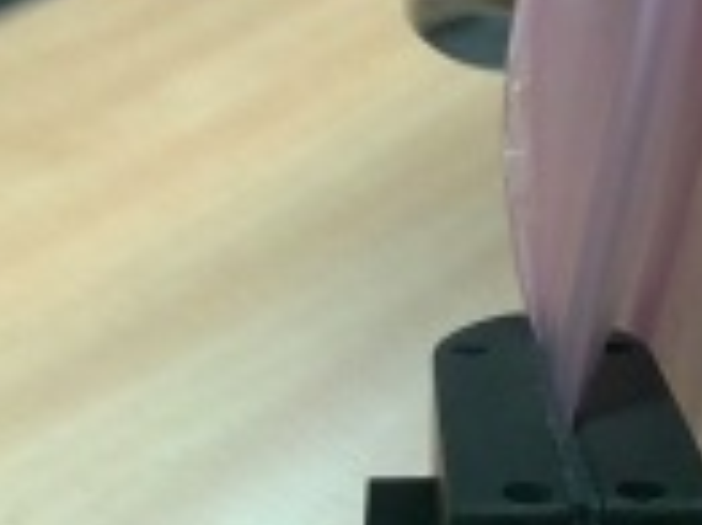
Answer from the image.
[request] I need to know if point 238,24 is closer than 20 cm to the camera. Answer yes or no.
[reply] no
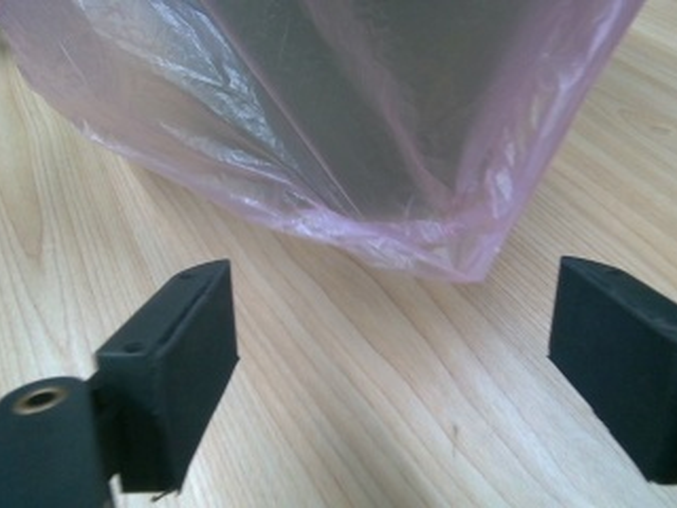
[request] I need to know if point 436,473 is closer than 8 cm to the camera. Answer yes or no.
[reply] no
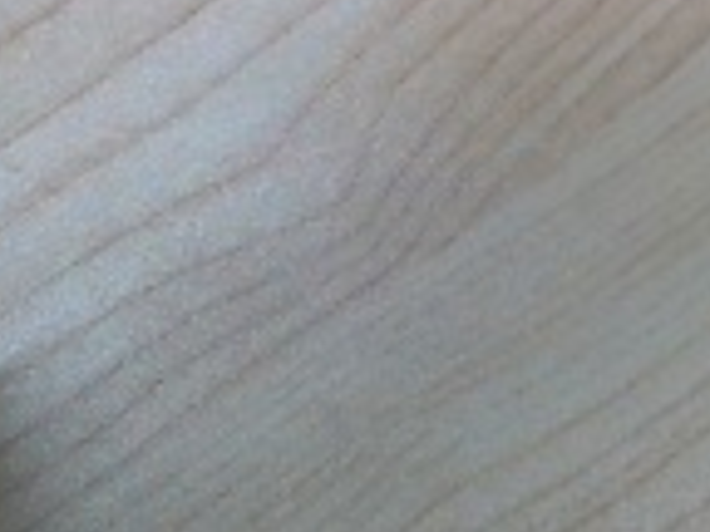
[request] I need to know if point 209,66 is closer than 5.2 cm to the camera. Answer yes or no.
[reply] no
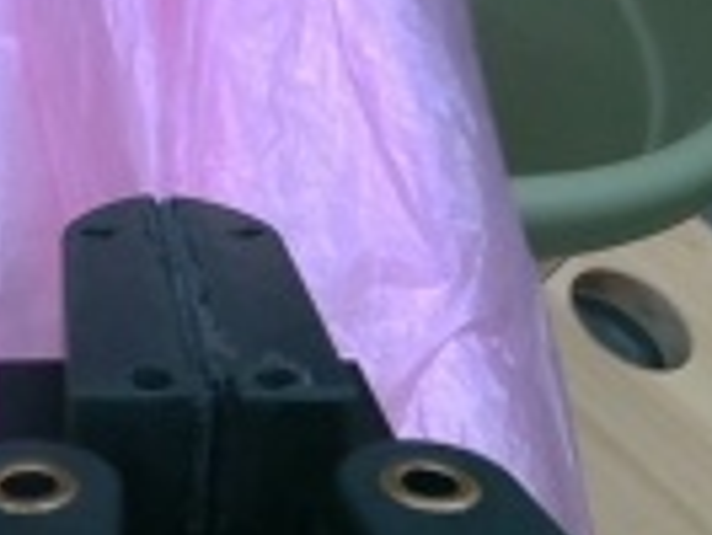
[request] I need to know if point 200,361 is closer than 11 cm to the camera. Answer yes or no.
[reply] yes
